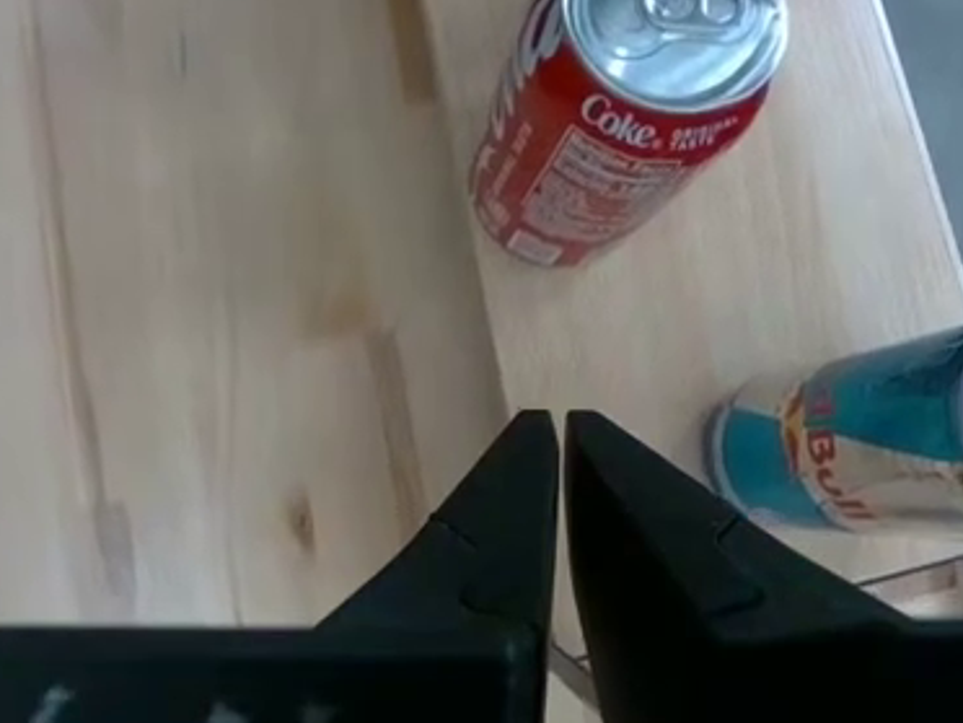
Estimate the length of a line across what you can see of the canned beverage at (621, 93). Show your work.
True size ~ 5.7 cm
Edges: (518, 42), (726, 146)
Apparent size = sqrt((726 - 518)**2 + (146 - 42)**2) = 233 px
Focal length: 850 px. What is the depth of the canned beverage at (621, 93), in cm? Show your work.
Depth = focal length * true size / apparent size = 850 * 5.7 / 233 = 20.8 cm
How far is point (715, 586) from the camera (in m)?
0.063
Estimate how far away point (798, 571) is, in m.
0.065
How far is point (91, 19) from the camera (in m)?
0.343
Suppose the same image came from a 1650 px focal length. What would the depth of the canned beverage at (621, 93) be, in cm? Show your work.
Depth = focal length * true size / apparent size = 1650 * 5.7 / 233 = 40.4 cm
